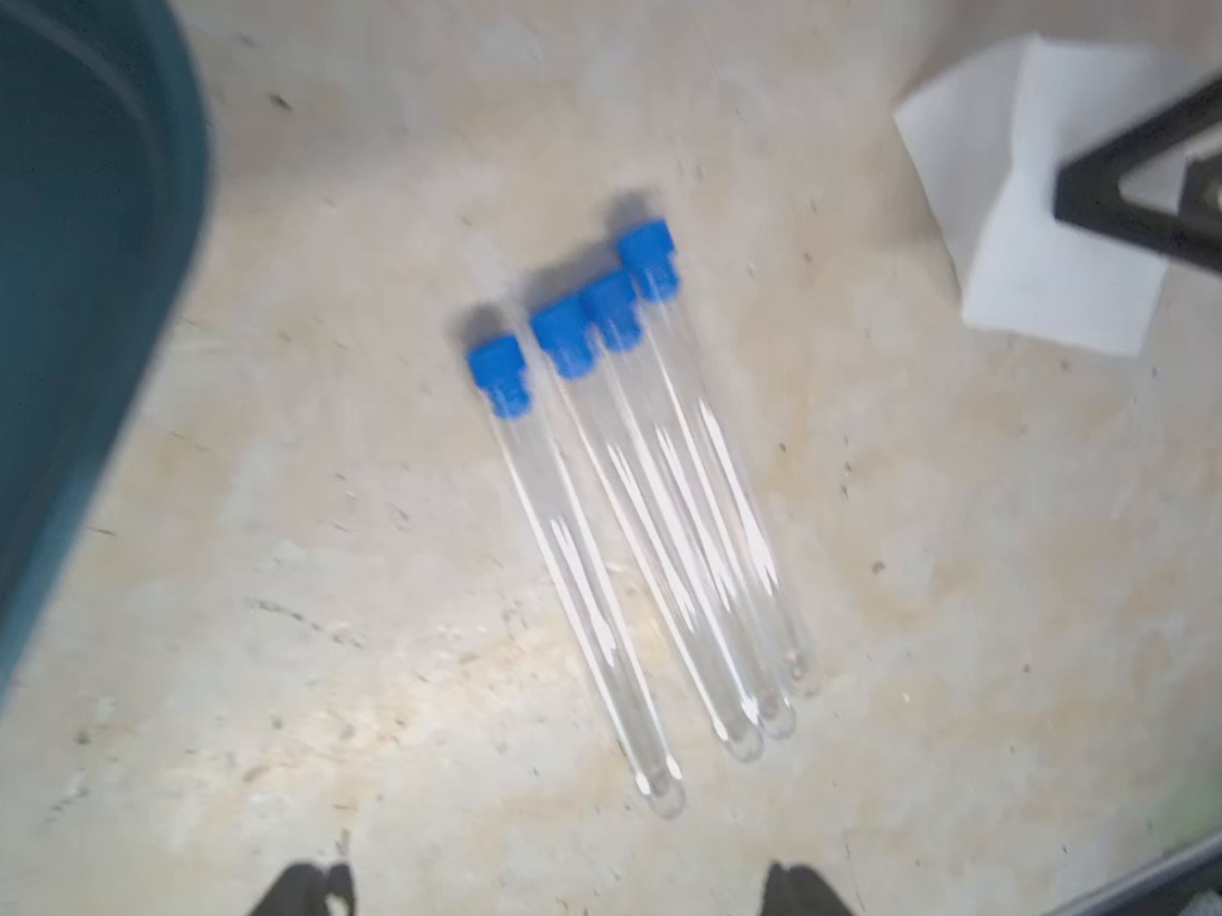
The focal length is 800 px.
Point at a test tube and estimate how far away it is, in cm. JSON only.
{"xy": [495, 362], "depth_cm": 22.4}
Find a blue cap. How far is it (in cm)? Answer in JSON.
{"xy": [646, 249], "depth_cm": 23.0}
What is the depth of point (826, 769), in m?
0.288
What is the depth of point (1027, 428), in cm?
29.0
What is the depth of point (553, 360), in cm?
23.2
